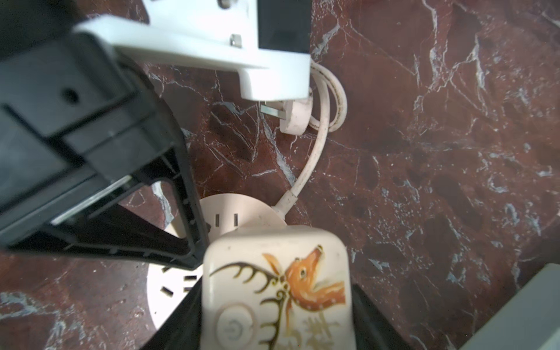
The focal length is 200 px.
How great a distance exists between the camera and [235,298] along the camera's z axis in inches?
2.76

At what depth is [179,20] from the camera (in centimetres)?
7.1

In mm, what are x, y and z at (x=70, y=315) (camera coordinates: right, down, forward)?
(-152, 99, 146)

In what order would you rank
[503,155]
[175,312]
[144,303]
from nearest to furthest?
[175,312], [144,303], [503,155]

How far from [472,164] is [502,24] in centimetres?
15.2

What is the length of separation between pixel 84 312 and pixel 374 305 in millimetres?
201

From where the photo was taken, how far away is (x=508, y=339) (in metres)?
0.14

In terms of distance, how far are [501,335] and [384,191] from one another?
0.12 meters

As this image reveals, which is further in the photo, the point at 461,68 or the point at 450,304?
the point at 461,68

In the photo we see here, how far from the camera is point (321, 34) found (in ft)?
0.64

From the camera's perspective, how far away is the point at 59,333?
144 mm

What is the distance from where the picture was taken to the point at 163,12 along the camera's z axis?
71mm

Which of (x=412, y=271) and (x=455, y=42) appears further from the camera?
(x=455, y=42)

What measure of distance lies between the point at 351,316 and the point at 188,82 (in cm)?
19.9

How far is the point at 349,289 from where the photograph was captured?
0.07m

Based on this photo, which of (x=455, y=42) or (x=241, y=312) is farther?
(x=455, y=42)

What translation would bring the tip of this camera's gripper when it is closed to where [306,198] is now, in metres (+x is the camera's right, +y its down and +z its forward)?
(0.026, -0.030, 0.072)

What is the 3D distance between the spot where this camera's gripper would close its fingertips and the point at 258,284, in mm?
27

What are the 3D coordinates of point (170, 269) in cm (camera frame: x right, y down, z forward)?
(-6.8, 5.9, 12.7)

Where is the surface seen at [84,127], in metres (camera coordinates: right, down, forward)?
(-0.044, -0.010, 0.045)

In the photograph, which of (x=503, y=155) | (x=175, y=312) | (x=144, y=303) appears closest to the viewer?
(x=175, y=312)

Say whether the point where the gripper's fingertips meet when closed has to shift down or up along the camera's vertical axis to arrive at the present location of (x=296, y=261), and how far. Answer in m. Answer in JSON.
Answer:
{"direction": "up", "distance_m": 0.019}

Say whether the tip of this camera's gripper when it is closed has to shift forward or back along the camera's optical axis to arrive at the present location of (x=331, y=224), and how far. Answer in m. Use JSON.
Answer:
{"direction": "forward", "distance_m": 0.069}

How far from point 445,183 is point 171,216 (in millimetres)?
237

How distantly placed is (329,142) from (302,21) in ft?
0.34

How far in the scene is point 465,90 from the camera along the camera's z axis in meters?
0.19

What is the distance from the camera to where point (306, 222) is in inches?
6.45
